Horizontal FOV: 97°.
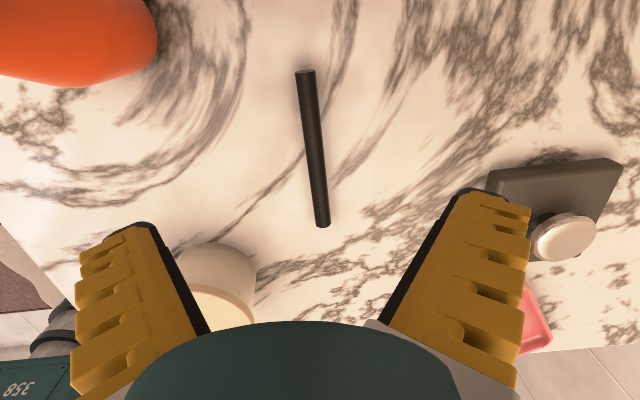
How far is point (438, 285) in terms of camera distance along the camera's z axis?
68mm

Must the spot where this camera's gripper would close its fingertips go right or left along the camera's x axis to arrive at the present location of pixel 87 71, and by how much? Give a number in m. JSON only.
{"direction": "left", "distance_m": 0.117}

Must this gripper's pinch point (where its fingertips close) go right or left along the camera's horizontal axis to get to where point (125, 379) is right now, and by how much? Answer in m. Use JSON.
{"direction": "left", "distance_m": 0.033}

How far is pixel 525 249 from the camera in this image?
74 mm

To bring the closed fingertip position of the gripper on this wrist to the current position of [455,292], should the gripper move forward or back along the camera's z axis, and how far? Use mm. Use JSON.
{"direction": "back", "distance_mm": 52}

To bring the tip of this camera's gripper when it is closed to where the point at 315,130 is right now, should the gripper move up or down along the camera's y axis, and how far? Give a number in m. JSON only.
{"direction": "up", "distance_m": 0.070}

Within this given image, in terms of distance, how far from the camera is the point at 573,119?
244mm

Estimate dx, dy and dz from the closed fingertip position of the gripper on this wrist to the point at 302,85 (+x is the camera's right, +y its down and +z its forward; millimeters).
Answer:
(-7, -98, 91)

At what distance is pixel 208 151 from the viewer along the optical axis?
0.25 metres

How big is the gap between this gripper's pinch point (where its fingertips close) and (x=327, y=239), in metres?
0.19

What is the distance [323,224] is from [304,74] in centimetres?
13.5

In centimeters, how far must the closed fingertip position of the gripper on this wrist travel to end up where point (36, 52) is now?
14.2

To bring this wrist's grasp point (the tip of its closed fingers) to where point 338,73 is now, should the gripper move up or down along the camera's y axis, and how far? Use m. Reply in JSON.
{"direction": "up", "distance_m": 0.112}

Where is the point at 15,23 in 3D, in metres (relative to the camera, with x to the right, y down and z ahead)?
(-0.123, -0.071, 0.115)

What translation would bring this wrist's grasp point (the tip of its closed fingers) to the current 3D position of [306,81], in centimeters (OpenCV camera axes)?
(-0.4, -10.0, 8.9)

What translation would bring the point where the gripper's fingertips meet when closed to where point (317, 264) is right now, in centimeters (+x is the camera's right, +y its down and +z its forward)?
(0.3, 5.9, 20.7)

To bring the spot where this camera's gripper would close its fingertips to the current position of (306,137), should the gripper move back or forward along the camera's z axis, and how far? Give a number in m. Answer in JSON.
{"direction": "forward", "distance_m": 0.113}

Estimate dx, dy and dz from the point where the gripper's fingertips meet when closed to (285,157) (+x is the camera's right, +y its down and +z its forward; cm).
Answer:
(-2.5, -5.2, 13.7)

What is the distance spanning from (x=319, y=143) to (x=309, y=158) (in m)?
0.02
